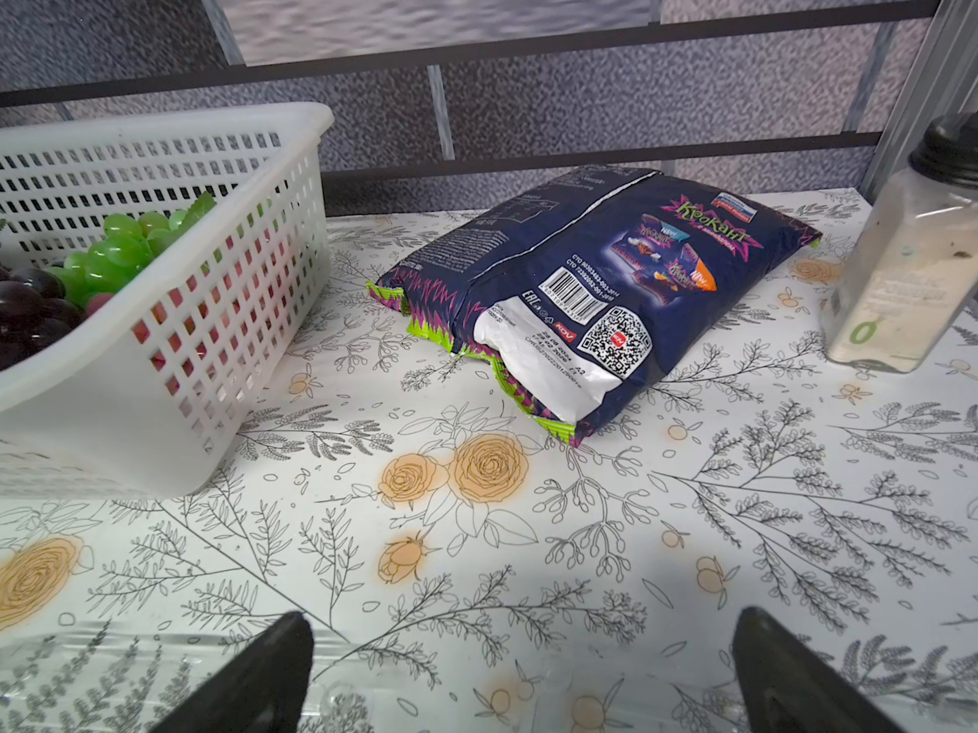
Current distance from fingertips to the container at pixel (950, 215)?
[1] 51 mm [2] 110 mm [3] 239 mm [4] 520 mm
3
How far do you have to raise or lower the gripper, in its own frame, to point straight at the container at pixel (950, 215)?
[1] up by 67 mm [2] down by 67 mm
1
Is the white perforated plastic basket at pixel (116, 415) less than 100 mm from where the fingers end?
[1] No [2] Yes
1
